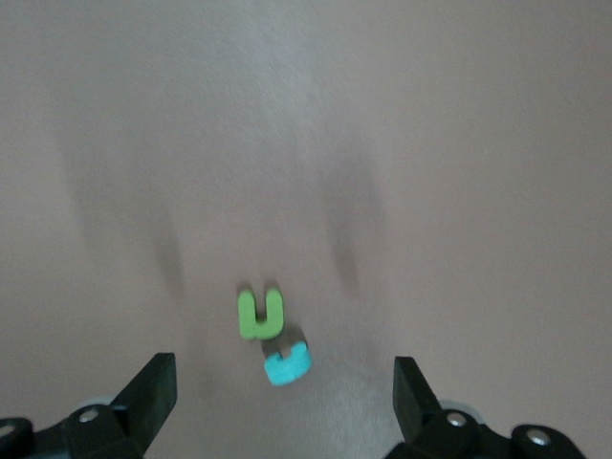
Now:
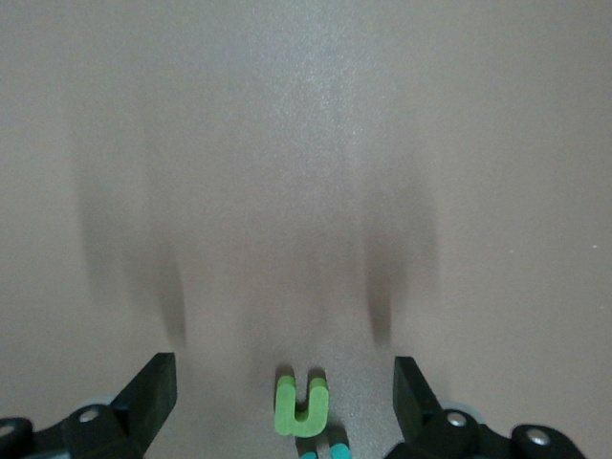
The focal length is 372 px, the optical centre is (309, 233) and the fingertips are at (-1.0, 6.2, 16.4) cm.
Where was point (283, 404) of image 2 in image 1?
[245, 312]
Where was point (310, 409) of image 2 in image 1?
[268, 314]
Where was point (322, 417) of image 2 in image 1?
[279, 319]
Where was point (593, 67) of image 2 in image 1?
out of view
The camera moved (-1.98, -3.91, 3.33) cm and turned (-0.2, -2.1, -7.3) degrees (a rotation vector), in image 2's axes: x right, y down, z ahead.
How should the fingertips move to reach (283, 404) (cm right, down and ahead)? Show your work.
Match in image 1: (245, 312)
Lens distortion: small
Corrected for the turn = (245, 312) rotated by (0.2, 2.1, 7.3) degrees = (250, 302)
Shift in y = 302 - 404 = -102 px
Pixels from centre = 302 - 233 = 69 px
Depth = (focal length * move down - pixels from centre * move ahead) / shift = (372 * (-3.91) - 69 * 3.33) / (-102) = (-1454.52 - 229.77) / (-102) = -1684.29 / (-102) = 16.5 cm
Right of the camera = (x - centre x) * depth / focal length = (283 - 309) * 16.5 / 372 = -1.2 cm
Down from the camera = (y - centre y) * depth / focal length = (404 - 233) * 16.5 / 372 = 7.6 cm
From the fingertips = (right, down, depth) - fingertips = (-1.2, 7.6, 16.5) - (-1.0, 6.2, 16.4) = (-0.2, 1.4, 0.1) cm
Between the fingers? maybe
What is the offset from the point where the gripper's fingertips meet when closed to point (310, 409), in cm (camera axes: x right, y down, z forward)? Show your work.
Match in image 1: (268, 314)
Lens distortion: small
Corrected for the turn = (268, 314) rotated by (0.2, 2.1, 7.3) degrees = (272, 307)
Shift in y = 307 - 409 = -102 px
Pixels from centre = 307 - 233 = 74 px
Depth = (focal length * move down - pixels from centre * move ahead) / shift = (372 * (-3.91) - 74 * 3.33) / (-102) = (-1454.52 - 246.42) / (-102) = -1700.94 / (-102) = 16.7 cm
Right of the camera = (x - centre x) * depth / focal length = (310 - 309) * 16.7 / 372 = 0.0 cm
Down from the camera = (y - centre y) * depth / focal length = (409 - 233) * 16.7 / 372 = 7.9 cm
From the fingertips = (right, down, depth) - fingertips = (0.0, 7.9, 16.7) - (-1.0, 6.2, 16.4) = (1.0, 1.7, 0.3) cm
Between the fingers? maybe
